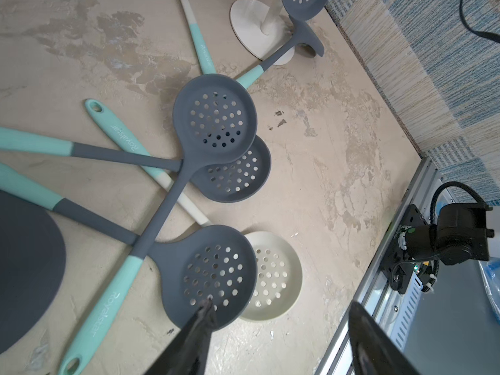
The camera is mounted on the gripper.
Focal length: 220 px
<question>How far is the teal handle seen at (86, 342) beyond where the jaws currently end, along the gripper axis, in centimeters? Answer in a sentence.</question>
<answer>Ignoring sideways offset, the teal handle seen at (86, 342) is ahead of the fingertips along the gripper's axis by 5.3 cm.</answer>
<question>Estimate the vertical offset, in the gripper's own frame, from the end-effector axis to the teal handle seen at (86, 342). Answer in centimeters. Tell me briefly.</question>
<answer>Move 11.4 cm down.</answer>
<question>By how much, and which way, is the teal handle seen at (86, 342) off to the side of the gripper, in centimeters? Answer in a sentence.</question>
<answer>The arm's lateral step to align the jaws with the teal handle seen at (86, 342) is 17.1 cm to the left.</answer>
